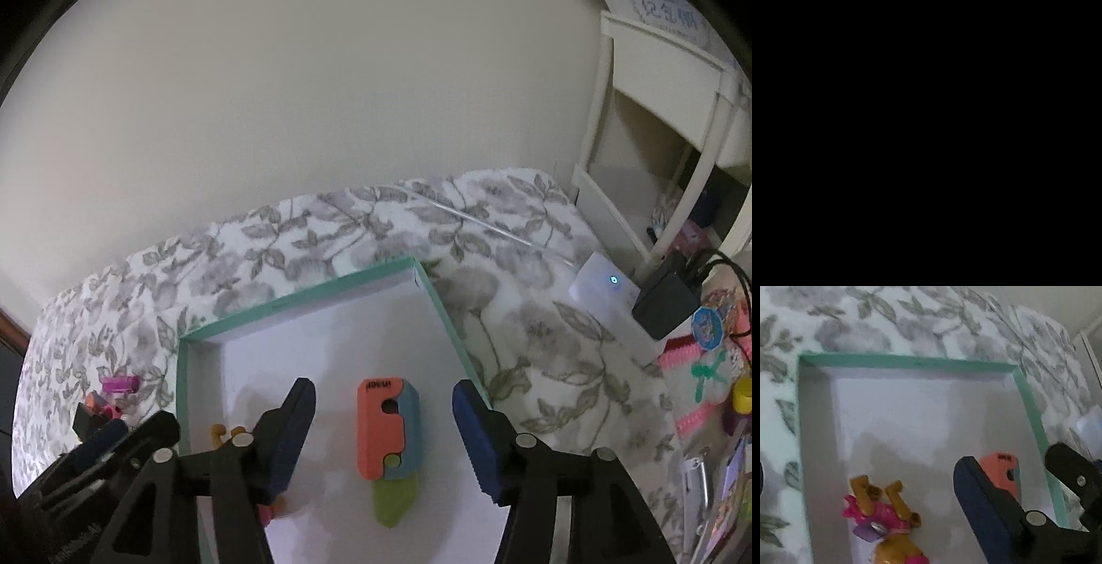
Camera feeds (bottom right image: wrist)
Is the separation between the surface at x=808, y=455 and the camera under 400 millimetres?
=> Yes
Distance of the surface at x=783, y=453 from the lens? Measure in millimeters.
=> 181 millimetres
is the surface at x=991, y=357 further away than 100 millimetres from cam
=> Yes
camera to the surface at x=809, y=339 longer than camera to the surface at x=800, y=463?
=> Yes
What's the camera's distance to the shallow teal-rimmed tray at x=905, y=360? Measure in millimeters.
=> 233 millimetres
